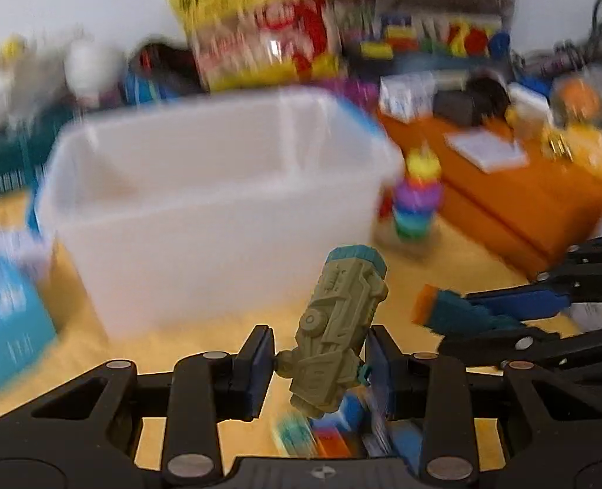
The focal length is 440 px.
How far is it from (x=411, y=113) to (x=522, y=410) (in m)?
0.49

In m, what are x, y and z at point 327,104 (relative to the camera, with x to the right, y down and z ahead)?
(0.026, -0.141, 0.429)

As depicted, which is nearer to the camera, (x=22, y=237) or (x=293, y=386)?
(x=293, y=386)

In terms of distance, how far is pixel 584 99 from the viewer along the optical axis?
16.54 inches

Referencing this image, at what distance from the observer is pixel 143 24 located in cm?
64.2

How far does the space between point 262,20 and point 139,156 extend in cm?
30.3

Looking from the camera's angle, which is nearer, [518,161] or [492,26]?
[518,161]

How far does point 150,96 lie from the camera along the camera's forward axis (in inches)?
22.31

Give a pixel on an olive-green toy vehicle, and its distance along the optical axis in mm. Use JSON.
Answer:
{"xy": [340, 337], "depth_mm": 147}

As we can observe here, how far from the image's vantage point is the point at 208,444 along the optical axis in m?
0.07

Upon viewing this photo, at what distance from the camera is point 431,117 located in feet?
1.73

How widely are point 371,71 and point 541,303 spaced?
502 millimetres

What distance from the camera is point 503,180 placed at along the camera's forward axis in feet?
1.37

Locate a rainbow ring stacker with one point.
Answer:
(417,202)

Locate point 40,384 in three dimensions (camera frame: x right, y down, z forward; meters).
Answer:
(-0.216, 0.116, 0.303)

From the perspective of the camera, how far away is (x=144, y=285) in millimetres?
325

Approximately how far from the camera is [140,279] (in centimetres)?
31.9

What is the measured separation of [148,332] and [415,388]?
303 millimetres

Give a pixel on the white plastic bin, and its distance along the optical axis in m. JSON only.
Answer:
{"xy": [214, 202], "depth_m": 0.285}
